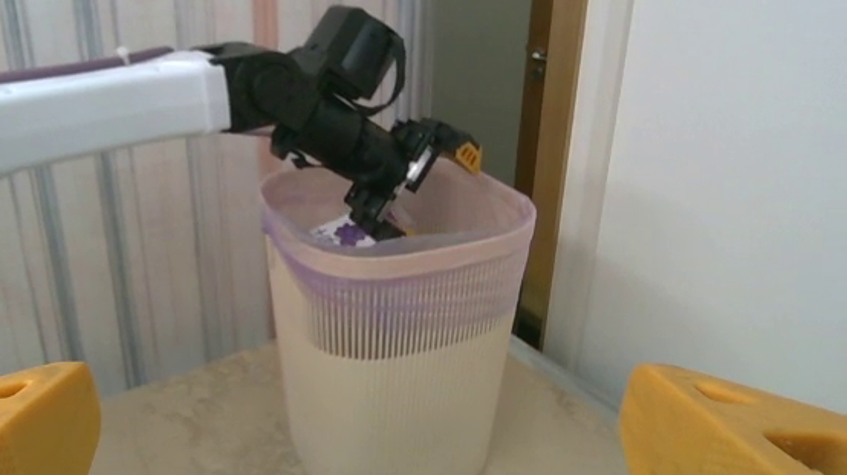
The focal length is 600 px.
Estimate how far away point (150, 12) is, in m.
0.727
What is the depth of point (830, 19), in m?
0.557
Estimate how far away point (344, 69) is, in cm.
48.8
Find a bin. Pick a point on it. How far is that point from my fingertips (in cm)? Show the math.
Where the fingertips would meet: at (358, 392), depth ≈ 9.4 cm
Bin: at (393, 330), depth ≈ 51.0 cm
Forward = object depth - fingertip depth = 51.0 - 9.4 = 41.6 cm
Right of the fingertips ≈ 3.3 cm
Down from the fingertips ≈ 9.8 cm
Total distance = √(forward² + right² + down²) = √(41.6² + 3.3² + 9.8²) = 42.9 cm
